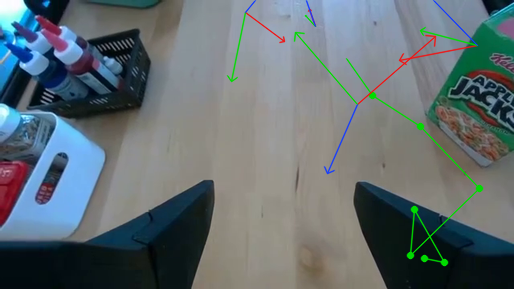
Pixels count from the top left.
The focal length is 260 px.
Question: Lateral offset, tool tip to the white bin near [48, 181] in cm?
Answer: Left 24.0 cm.

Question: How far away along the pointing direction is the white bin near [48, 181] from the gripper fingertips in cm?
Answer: 15.3 cm.

